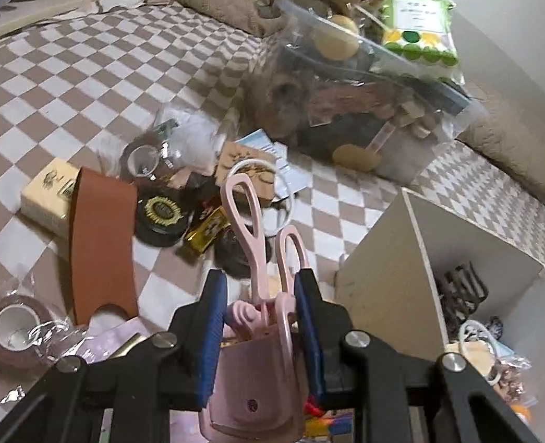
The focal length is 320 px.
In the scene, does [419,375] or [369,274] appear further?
[369,274]

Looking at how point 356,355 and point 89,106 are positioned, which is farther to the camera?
point 89,106

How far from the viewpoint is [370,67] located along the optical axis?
14.62 inches

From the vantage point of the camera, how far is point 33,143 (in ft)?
0.790

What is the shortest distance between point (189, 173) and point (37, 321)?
0.632 feet

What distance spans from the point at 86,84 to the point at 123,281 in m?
0.298

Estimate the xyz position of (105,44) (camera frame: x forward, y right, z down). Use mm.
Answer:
(425, -281, -295)

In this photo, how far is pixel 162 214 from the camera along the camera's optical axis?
254 millimetres

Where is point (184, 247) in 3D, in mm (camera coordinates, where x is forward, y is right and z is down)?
(265, -74, 23)

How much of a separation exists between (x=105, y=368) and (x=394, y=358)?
2.84 inches

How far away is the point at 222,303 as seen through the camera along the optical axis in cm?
10.7

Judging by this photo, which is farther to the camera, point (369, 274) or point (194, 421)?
point (369, 274)

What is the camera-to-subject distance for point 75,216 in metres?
0.180

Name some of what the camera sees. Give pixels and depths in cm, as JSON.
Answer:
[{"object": "white container", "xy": [386, 258], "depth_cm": 24.0}]

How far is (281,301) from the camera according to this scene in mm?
110

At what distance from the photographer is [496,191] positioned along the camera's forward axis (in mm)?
777

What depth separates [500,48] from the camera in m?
0.952

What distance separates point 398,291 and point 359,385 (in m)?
0.157
